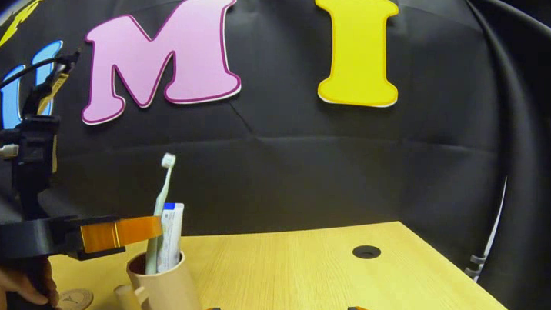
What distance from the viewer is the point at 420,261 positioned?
0.351 metres

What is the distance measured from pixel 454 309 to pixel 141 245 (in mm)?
666

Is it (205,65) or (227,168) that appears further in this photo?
(227,168)

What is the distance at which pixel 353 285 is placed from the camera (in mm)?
315

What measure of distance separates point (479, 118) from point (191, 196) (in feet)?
2.408

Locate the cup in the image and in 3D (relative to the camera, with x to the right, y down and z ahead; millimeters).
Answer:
(164,292), at (-131, 171, 220)

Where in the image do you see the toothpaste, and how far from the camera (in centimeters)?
(168,235), 27.3 centimeters

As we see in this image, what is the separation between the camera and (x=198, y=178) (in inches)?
20.39

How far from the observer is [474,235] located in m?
0.504

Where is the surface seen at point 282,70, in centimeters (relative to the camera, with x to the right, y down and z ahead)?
(1.3, -19.2, 46.6)

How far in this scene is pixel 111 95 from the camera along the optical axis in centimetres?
44.6

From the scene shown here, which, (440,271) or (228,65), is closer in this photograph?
(440,271)

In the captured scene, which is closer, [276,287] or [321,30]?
[276,287]

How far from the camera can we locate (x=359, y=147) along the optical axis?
503 mm

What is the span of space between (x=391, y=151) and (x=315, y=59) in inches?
10.70

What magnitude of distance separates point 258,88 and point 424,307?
0.504 meters

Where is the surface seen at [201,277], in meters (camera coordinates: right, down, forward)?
(-0.135, 0.239, 0.373)

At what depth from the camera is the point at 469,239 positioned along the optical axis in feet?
1.677

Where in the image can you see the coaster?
[74, 299]

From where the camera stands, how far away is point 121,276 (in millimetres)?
360
